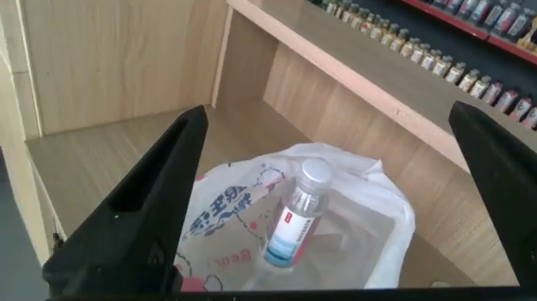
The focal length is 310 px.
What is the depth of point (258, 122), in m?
0.65
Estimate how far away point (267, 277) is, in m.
0.40
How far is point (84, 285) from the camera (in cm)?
5.8
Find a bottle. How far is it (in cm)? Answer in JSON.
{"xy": [297, 214], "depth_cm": 32.6}
